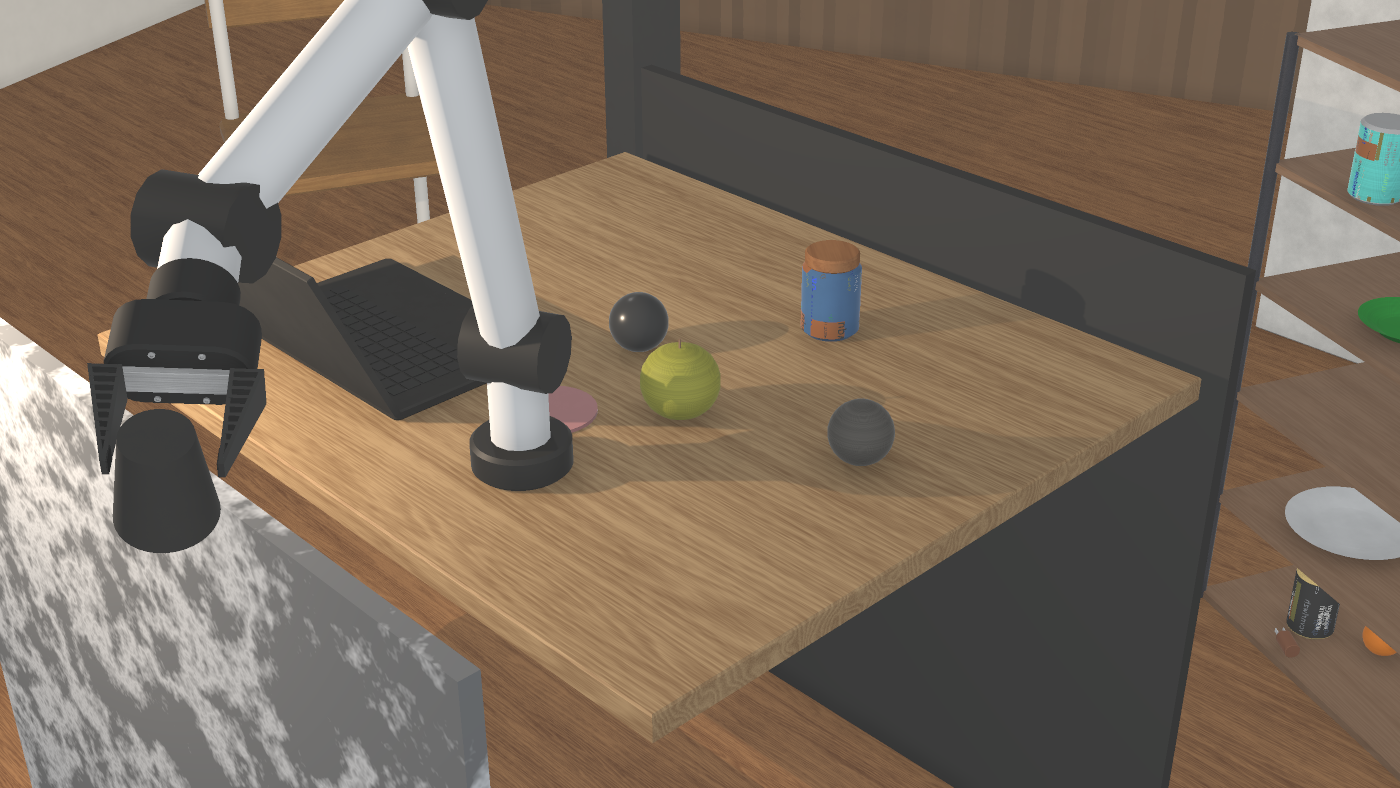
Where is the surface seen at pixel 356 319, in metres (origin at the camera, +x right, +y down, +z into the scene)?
(-0.392, -0.085, 1.975)

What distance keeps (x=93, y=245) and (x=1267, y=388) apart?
2.77 m

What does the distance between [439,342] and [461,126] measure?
0.52 m

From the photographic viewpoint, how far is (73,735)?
1934 millimetres

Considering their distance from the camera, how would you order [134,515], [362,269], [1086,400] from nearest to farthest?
[134,515]
[1086,400]
[362,269]

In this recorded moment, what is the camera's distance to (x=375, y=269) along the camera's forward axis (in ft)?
6.87

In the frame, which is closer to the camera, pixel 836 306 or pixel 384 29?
pixel 384 29

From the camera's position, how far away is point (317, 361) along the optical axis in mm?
1854

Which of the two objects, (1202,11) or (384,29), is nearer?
(384,29)

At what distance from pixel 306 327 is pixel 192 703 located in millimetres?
401

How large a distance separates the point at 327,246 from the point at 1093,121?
7.096 feet

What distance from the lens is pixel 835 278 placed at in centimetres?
190.7

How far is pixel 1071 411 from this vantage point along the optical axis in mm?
1812

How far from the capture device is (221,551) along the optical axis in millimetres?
1427

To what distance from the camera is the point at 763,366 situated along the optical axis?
6.235 feet

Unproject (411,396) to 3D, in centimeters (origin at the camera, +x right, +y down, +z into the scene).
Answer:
(-30.4, 0.3, 182.0)

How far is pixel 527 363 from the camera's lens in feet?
5.29
